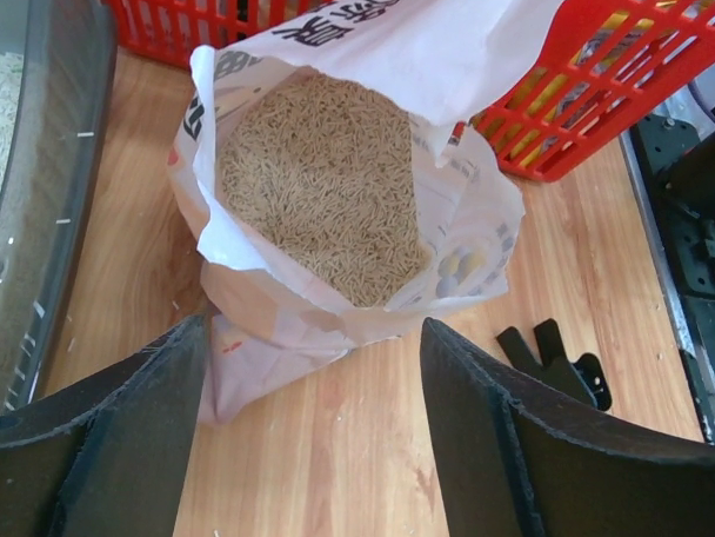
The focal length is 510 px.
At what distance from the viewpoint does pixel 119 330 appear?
0.29m

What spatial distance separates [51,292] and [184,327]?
14.0 centimetres

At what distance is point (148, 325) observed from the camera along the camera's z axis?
299 millimetres

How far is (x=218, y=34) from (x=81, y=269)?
19.0 centimetres

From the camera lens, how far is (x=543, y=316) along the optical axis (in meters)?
0.38

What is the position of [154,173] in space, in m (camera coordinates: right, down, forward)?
(-0.144, -0.067, 0.350)

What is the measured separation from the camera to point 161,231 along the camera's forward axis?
0.33 m

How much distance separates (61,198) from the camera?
0.25m

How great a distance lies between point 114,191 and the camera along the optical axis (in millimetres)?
335

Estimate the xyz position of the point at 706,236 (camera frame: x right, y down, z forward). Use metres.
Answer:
(0.295, -0.027, 0.452)

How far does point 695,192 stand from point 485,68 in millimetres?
401

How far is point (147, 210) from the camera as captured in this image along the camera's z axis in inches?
13.20

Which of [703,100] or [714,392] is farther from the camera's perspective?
[703,100]

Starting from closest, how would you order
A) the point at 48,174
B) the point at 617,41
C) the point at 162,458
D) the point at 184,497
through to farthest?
the point at 162,458 → the point at 48,174 → the point at 184,497 → the point at 617,41

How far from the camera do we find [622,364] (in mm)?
380

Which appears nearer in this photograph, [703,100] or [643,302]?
[643,302]

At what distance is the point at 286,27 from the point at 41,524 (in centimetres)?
16.9
